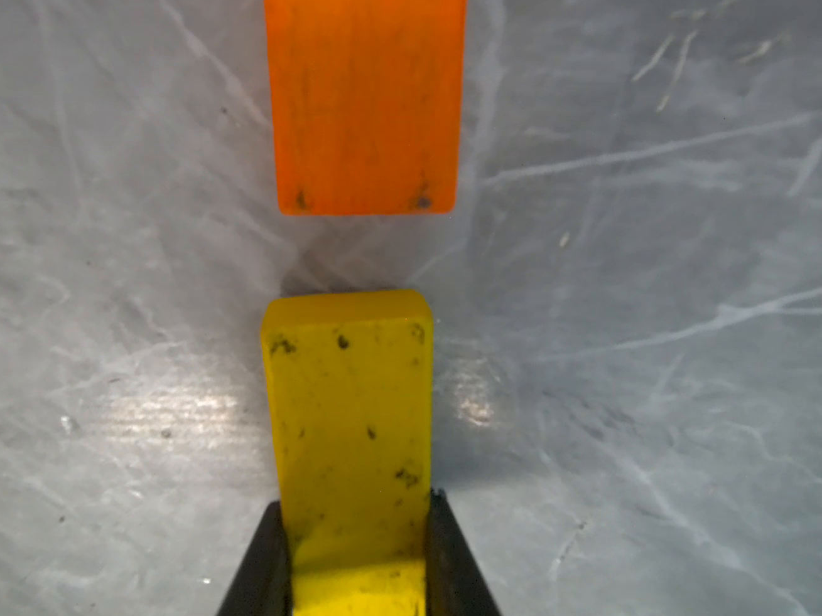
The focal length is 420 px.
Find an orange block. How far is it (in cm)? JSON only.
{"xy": [363, 59], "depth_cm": 6.2}
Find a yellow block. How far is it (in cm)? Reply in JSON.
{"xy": [350, 392], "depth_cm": 7.5}
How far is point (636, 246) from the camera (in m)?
0.087
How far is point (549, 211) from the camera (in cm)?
8.4
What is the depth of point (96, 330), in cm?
8.7
